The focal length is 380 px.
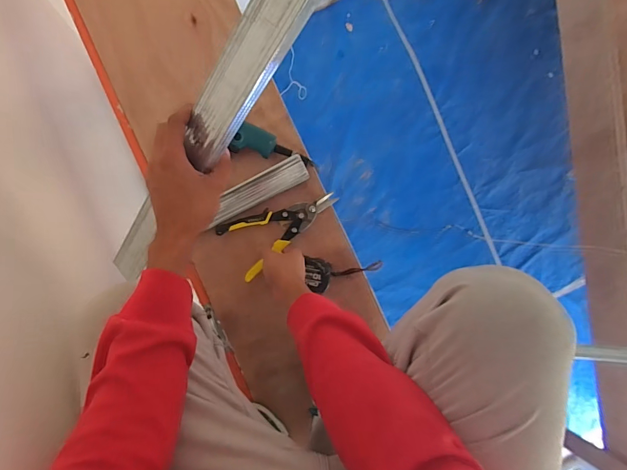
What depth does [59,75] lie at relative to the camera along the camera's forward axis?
86.8 centimetres

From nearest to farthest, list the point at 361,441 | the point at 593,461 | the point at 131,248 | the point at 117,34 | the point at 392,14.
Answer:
the point at 361,441 < the point at 131,248 < the point at 117,34 < the point at 593,461 < the point at 392,14

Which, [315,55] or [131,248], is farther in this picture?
[315,55]

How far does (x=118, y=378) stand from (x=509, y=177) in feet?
8.01

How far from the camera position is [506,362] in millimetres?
338

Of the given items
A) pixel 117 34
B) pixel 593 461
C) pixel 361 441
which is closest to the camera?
pixel 361 441

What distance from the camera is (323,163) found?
2.05 metres

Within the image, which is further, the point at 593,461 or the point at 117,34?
the point at 593,461

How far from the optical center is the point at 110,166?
2.814 feet

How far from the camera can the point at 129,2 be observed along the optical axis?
738 millimetres

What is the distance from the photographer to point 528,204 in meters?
2.36

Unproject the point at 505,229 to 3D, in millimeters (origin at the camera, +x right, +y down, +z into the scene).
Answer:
(1116, -31, 2362)

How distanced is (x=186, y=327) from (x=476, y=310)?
0.28m

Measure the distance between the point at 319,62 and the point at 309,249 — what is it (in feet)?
5.26

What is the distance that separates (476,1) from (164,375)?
2.62 m

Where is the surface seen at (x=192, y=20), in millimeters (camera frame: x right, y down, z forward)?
(-247, -435, 744)

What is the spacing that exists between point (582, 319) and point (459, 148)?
1.23 meters

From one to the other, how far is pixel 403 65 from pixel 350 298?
186.1 centimetres

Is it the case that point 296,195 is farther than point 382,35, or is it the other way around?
point 382,35

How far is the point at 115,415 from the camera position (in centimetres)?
31.7

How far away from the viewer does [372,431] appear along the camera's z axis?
1.113 ft

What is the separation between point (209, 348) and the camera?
0.45 meters

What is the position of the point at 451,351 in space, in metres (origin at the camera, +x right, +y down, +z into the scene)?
(0.124, 0.107, 0.363)
